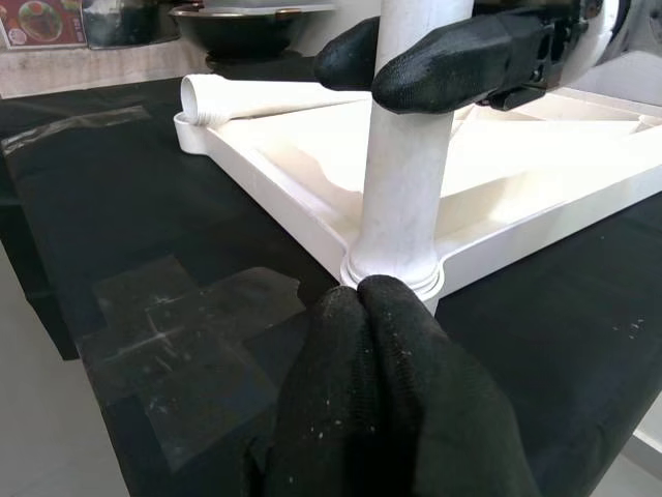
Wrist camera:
[request] How much more distant from the viewpoint is the spot at pixel 602,181 than the spot at pixel 444,254?
[reply] 2.9 inches.
[request] How much more distant from the viewpoint is the spot at pixel 432,153 than the spot at pixel 371,349?
[reply] 3.4 inches.
[request] How much more distant from the viewpoint is the spot at pixel 404,234 than the spot at pixel 480,18?
[reply] 1.6 inches.
[request] Measure the straight-line distance from the spot at pixel 480,18 to the spot at pixel 432,153.
[reply] 1.8 inches.
[request] What depth does the camera see the spot at pixel 150,442 at?
[reply] 6.3 inches.
